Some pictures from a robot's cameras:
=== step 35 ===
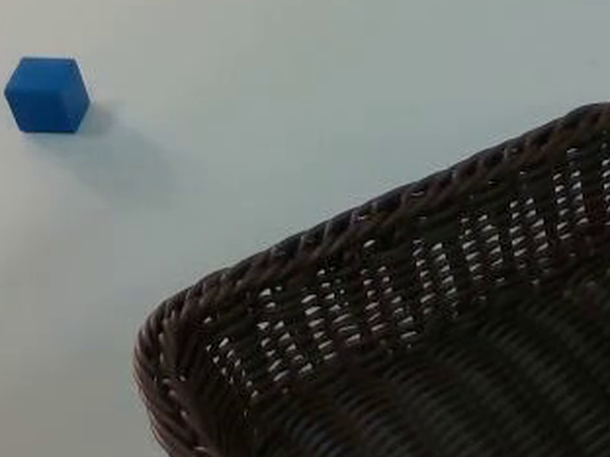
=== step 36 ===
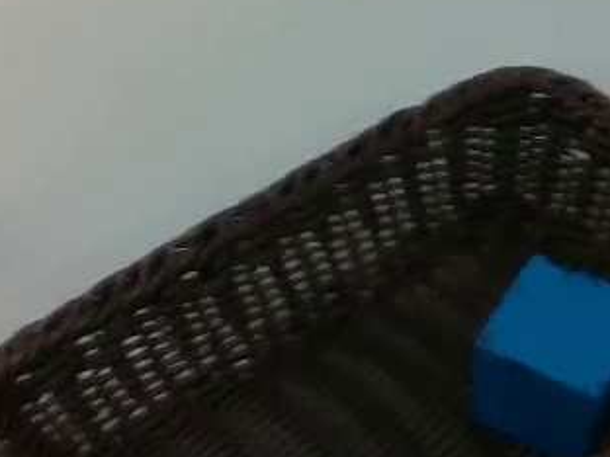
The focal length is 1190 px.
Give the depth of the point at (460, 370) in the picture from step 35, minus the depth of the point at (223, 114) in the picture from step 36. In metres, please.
-0.155
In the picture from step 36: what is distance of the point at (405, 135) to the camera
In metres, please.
0.506
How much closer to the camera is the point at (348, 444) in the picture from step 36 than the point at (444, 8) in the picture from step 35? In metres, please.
0.234
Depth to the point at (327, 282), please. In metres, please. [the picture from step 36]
0.508
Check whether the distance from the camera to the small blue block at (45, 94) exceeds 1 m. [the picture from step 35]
no
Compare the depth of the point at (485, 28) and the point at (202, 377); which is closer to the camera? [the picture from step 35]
point at (202, 377)
